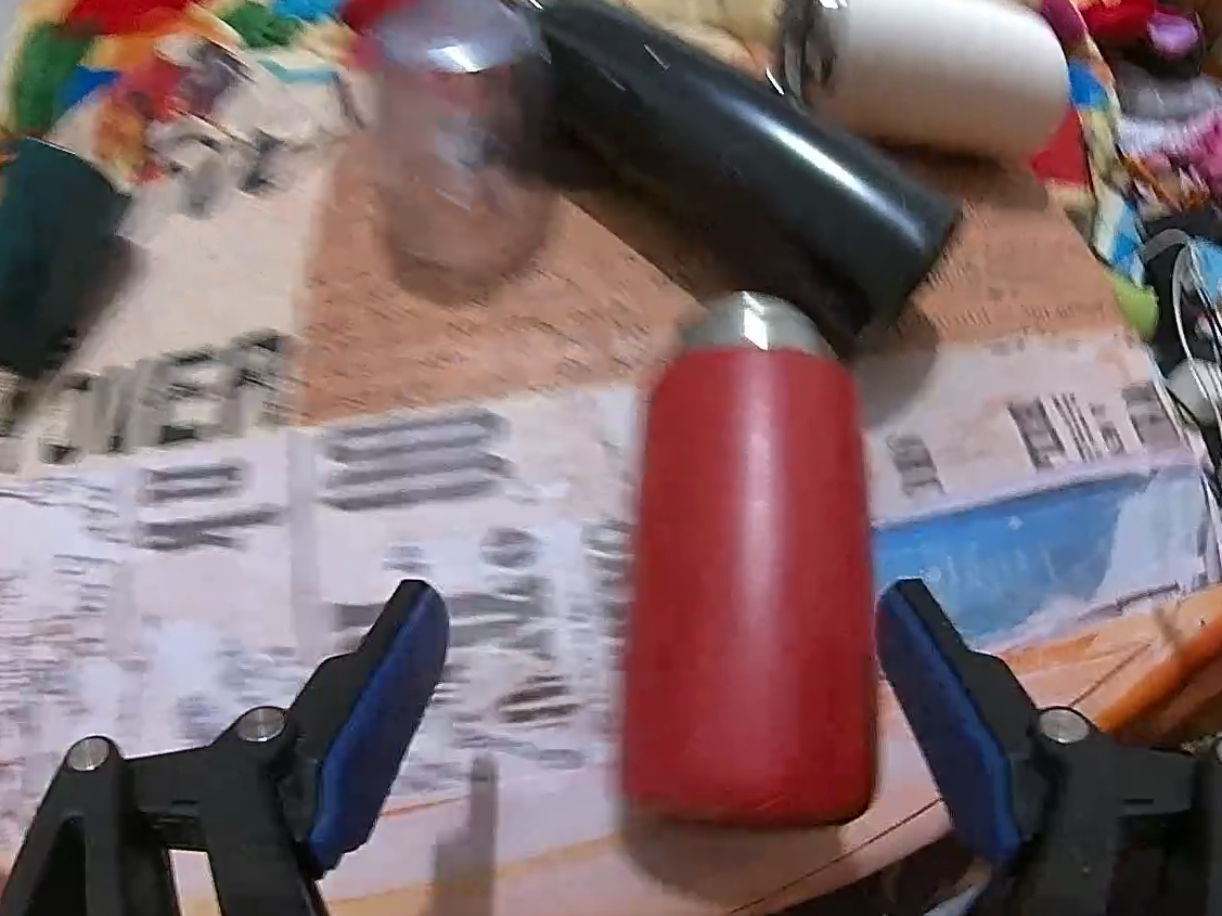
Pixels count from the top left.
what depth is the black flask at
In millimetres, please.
205
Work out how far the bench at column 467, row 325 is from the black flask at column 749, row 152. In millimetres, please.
112
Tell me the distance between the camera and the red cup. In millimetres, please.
130
